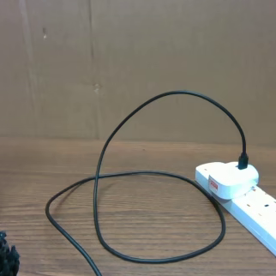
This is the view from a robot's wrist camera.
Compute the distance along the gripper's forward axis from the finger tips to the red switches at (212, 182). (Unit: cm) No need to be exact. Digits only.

28

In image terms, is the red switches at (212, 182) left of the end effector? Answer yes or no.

No

